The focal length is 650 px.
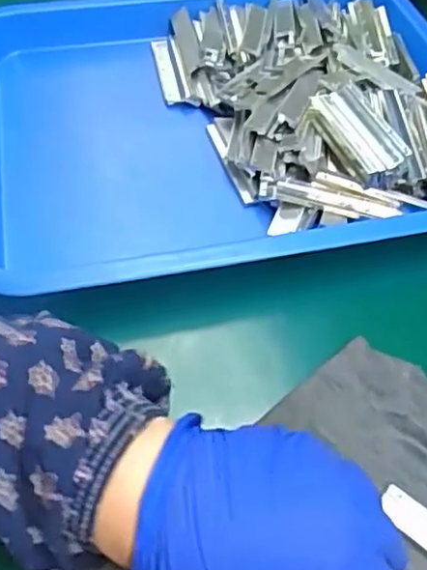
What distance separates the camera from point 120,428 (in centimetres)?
26.3

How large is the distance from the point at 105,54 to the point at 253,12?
136 millimetres

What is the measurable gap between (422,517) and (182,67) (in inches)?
14.31

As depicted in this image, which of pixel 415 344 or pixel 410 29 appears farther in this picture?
pixel 410 29

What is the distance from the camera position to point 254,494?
250mm

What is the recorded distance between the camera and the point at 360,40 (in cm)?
53.6

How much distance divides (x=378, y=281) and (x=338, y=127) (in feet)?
0.371

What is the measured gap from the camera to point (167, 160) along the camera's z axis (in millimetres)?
467

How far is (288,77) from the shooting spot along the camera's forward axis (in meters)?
0.482

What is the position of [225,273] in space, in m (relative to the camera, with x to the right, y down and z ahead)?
(0.008, -0.008, 0.410)

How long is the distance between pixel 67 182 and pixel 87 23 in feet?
0.594

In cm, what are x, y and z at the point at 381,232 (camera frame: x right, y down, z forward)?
(10.1, -3.3, 39.5)

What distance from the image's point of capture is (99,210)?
42.8 centimetres

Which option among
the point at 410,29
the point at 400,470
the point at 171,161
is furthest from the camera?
the point at 410,29

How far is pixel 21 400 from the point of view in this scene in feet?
0.868

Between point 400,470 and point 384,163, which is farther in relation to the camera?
point 384,163

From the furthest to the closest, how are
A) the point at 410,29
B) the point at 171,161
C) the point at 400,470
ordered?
the point at 410,29
the point at 171,161
the point at 400,470

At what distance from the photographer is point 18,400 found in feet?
0.868

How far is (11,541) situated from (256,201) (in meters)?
0.258

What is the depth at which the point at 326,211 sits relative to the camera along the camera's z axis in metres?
0.423

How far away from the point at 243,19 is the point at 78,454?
427 mm

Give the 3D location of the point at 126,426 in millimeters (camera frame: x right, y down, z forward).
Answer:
(-34, 54, 264)

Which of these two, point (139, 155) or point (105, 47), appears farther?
point (105, 47)
